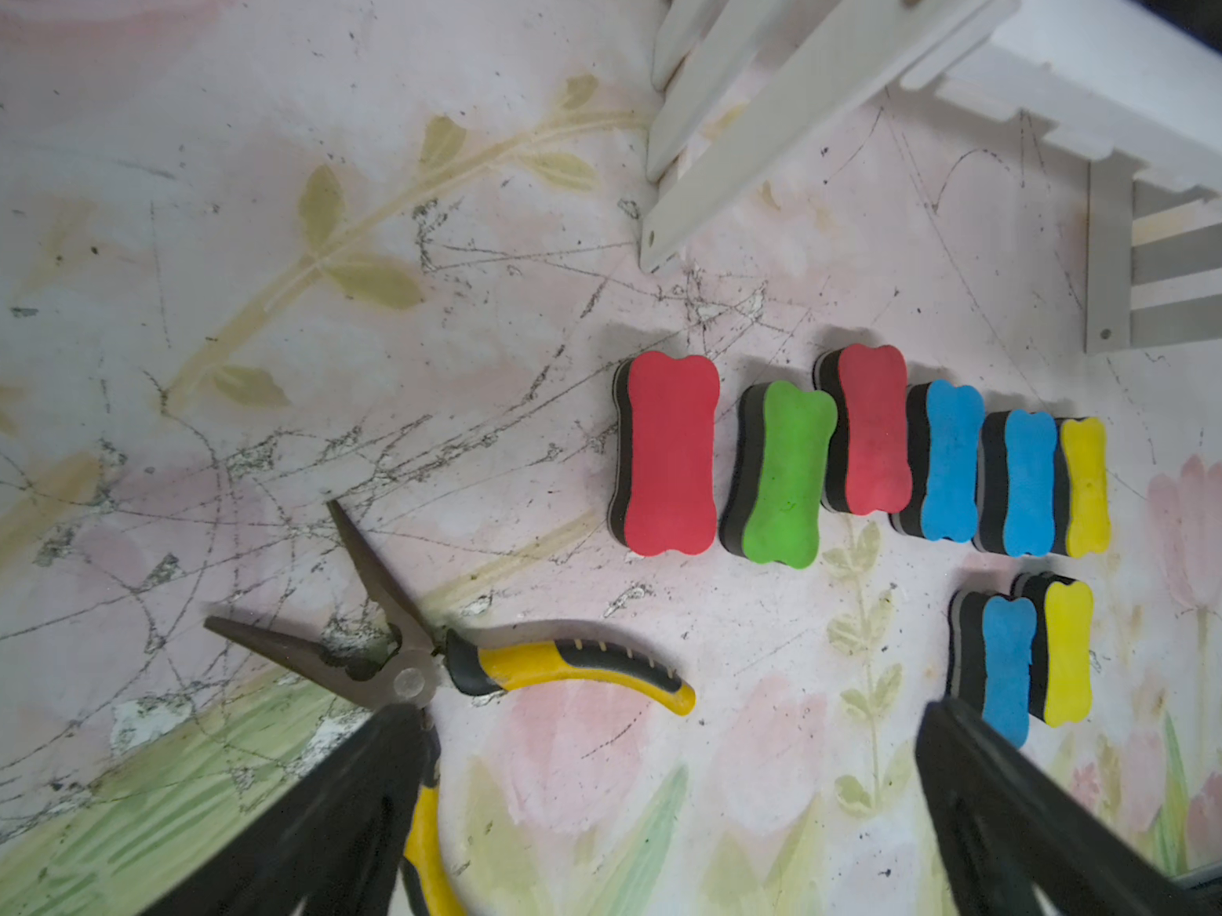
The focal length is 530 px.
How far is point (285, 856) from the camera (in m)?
0.06
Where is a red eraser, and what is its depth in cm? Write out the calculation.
Pixel: (662, 512)
Opposite edges: (620, 453), (712, 455)
Size in the image = √((712 - 620)² + (455 - 453)²) = 92 px
Real size ≈ 3.6 cm
Distance from the camera = focal length · real size / size in the image = 530 · 3.6 / 92 = 20.7 cm
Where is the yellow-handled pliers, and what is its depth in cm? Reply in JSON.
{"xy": [485, 669], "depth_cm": 17.8}
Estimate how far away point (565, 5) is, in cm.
20.6
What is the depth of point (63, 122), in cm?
15.1
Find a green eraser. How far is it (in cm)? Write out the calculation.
Pixel: (787, 420)
Opposite edges: (765, 562), (792, 383)
Size in the image = √((792 - 765)² + (562 - 383)²) = 181 px
Real size ≈ 7.0 cm
Distance from the camera = focal length · real size / size in the image = 530 · 7.0 / 181 = 20.5 cm
